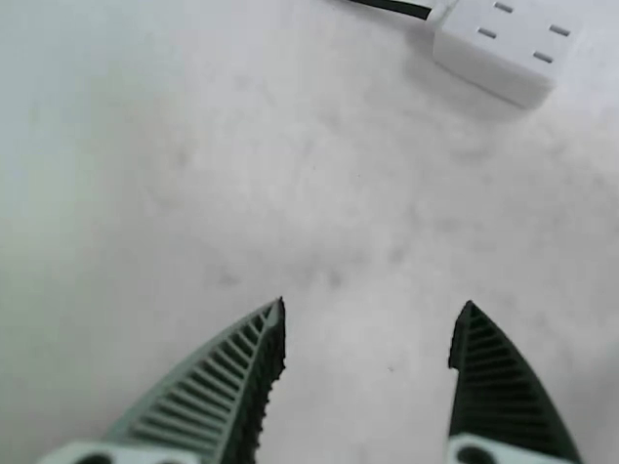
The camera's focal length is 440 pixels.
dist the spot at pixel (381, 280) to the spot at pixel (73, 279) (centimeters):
12
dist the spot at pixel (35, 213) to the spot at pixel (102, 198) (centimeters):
3
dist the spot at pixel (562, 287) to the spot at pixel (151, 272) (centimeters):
15
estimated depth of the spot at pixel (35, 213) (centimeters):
17
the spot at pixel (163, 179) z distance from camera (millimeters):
169
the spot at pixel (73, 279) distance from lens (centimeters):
17
